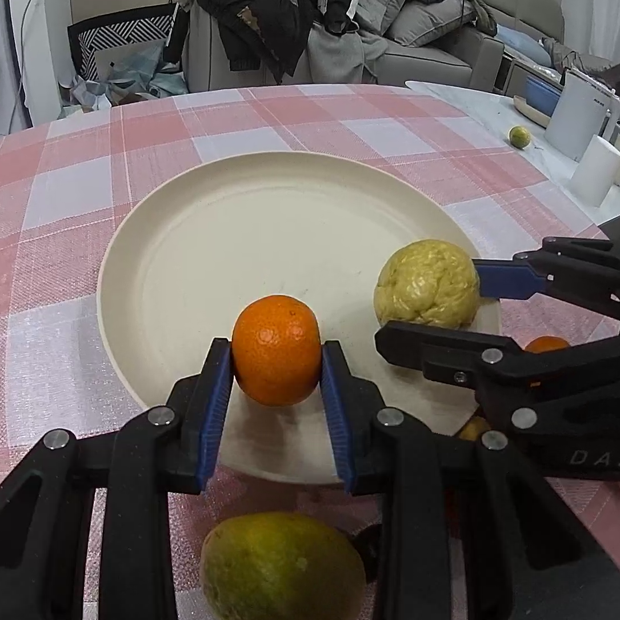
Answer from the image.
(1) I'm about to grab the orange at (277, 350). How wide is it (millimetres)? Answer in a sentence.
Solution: The orange at (277, 350) measures 29mm across.
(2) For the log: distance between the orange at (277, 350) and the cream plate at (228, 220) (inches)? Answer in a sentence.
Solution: A string stretched from the orange at (277, 350) to the cream plate at (228, 220) would measure 4.6in.
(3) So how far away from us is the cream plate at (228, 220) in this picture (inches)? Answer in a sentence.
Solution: The cream plate at (228, 220) appears at a camera distance of 8.1in.
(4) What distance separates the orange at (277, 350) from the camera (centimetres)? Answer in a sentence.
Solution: The orange at (277, 350) lies at roughly 10.5cm from the camera.
